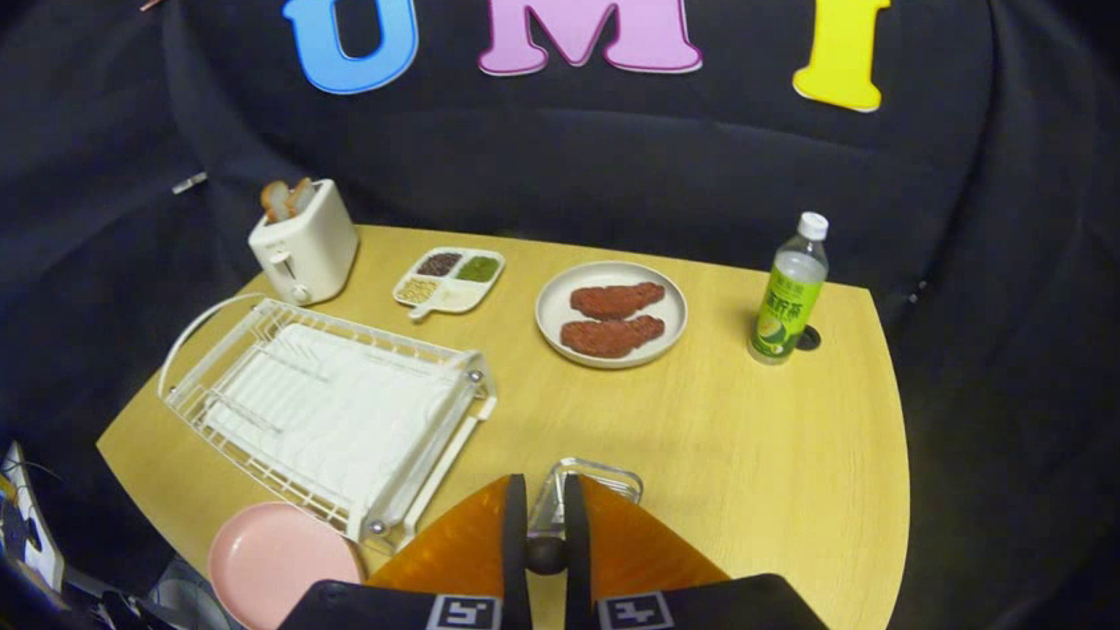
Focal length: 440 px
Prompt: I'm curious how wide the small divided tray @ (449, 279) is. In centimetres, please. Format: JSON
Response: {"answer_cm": 17.4}

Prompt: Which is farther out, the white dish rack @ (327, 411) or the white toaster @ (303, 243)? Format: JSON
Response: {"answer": "white toaster"}

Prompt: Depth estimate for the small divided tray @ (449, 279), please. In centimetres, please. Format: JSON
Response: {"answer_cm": 66.1}

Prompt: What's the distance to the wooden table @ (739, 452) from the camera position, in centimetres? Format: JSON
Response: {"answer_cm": 40.5}

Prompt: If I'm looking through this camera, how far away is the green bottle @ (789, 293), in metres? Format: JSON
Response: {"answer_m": 0.419}

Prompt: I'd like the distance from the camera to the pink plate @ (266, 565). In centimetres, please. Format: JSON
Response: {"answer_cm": 30.6}

